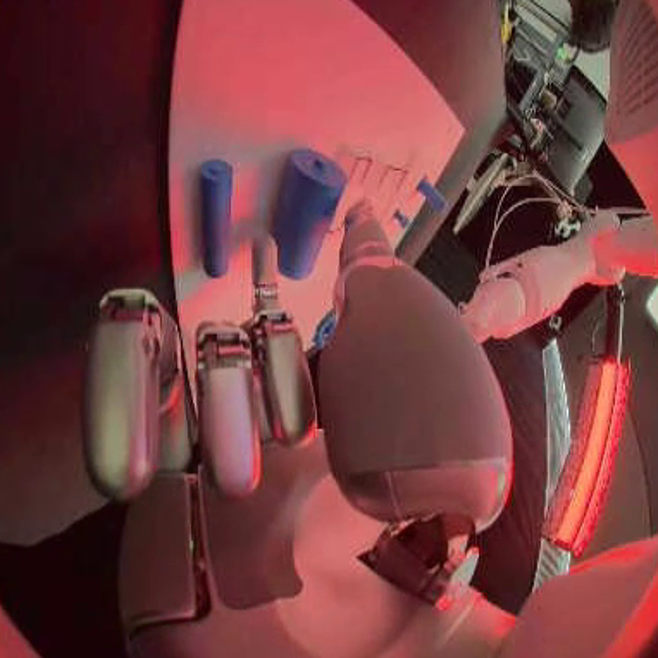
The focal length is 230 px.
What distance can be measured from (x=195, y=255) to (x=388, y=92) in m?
0.15

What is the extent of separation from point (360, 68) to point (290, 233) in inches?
3.54

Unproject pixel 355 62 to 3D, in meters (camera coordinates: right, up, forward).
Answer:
(0.017, 0.115, 0.092)

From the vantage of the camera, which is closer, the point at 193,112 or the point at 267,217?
the point at 193,112

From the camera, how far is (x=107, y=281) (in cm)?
8.1

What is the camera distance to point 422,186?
0.25 metres

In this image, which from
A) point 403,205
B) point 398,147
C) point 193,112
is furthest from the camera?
point 403,205

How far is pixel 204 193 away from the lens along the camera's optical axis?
7.9 centimetres

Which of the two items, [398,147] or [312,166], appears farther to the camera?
[398,147]

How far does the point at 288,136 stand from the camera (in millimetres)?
102

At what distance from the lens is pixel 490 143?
45.1 cm

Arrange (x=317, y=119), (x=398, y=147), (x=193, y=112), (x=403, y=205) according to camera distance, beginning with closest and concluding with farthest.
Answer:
(x=193, y=112) → (x=317, y=119) → (x=398, y=147) → (x=403, y=205)

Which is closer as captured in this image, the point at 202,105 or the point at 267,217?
the point at 202,105

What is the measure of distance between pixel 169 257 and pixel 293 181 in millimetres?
73

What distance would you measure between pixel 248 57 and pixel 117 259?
0.304 feet

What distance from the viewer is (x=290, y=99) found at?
0.09 meters

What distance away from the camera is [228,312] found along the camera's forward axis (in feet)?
0.55

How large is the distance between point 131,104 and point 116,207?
0.117 feet

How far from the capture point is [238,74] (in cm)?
6.3

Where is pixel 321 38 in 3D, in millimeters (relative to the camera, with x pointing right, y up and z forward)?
(-2, 105, 72)

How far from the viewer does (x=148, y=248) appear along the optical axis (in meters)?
0.09

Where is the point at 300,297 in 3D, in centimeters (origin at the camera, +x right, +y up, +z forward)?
(-3.0, 2.7, 24.2)

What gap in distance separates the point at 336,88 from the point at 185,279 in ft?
0.40
